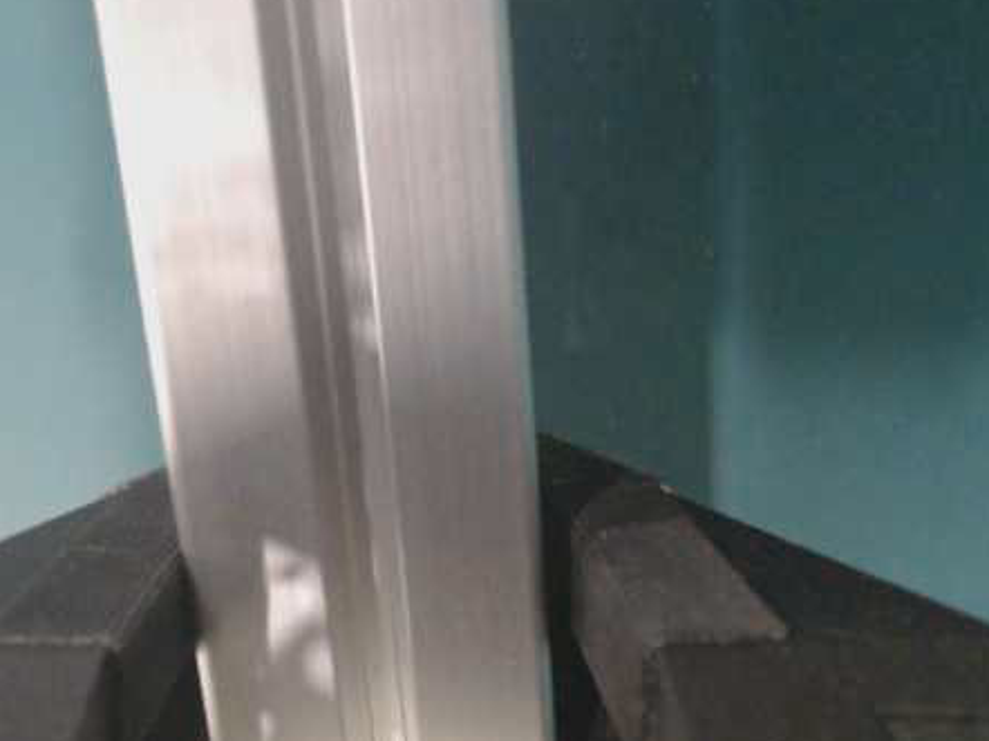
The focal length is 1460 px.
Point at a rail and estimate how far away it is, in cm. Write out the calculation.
Location: (325, 242)
Edges: (153, 375), (526, 347)
Size in pixels = √((526 - 153)² + (375 - 347)²) = 374 px
True size ≈ 3.0 cm
Depth = focal length × true size / size in pixels = 1460 × 3.0 / 374 = 11.7 cm
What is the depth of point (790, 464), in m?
0.182
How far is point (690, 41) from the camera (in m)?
0.165
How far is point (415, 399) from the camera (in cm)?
11.6
